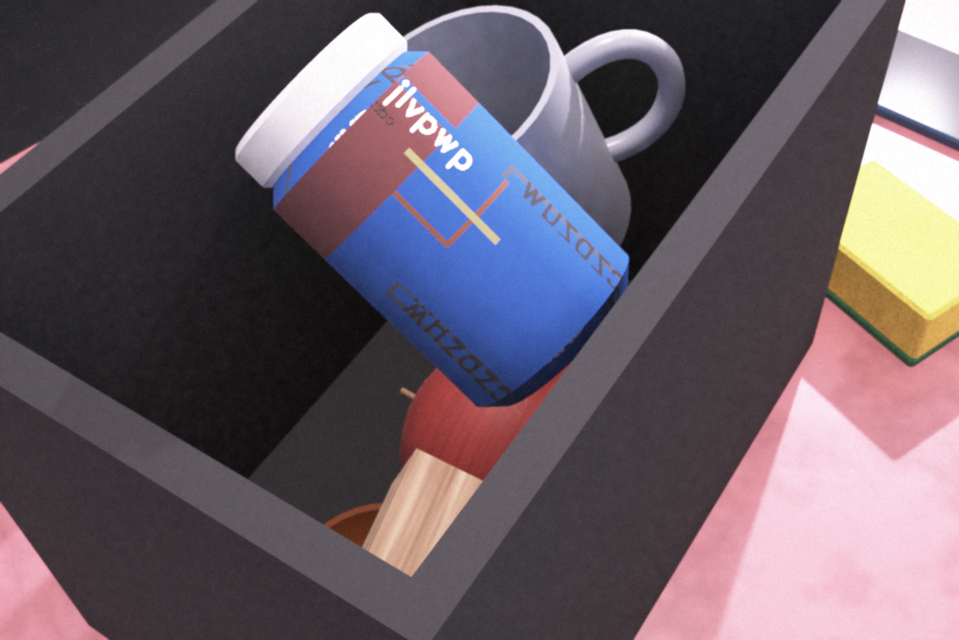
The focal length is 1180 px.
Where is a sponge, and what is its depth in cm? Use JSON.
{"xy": [898, 267], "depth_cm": 55.9}
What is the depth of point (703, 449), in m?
0.45
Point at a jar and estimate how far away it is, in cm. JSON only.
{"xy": [435, 214], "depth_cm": 33.0}
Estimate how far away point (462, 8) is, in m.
0.54
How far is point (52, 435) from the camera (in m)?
0.32
